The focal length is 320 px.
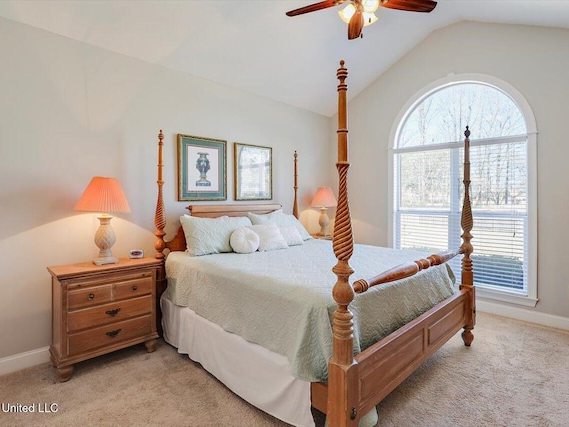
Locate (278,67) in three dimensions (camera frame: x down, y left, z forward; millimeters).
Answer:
(-1673, 66, 3702)

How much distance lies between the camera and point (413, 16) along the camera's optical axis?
11.4ft

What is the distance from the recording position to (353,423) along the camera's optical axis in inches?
57.7

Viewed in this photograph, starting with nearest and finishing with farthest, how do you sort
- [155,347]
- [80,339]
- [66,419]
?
[66,419] → [80,339] → [155,347]

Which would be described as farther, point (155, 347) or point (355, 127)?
point (355, 127)

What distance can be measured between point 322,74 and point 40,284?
12.0 feet

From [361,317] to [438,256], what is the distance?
904 millimetres

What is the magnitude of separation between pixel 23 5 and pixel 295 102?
288 centimetres

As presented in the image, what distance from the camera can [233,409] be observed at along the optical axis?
1.94 m

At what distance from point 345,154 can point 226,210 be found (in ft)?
7.43

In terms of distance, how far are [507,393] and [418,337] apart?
707mm

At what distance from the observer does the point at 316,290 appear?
1709mm

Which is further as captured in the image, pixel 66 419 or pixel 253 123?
pixel 253 123

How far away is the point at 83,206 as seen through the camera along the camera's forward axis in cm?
245

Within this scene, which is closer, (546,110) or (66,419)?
(66,419)

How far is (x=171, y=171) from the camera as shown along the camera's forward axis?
3294 millimetres

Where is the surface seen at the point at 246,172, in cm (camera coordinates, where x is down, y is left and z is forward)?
(-49, 46, 391)

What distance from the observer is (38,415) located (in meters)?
1.92

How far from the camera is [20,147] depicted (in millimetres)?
2452

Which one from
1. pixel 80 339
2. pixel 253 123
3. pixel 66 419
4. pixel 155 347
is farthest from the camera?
pixel 253 123

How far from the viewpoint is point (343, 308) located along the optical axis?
147cm

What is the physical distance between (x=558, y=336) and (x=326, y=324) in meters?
2.71

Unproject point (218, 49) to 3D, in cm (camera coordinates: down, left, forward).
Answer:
(-163, 65, 322)
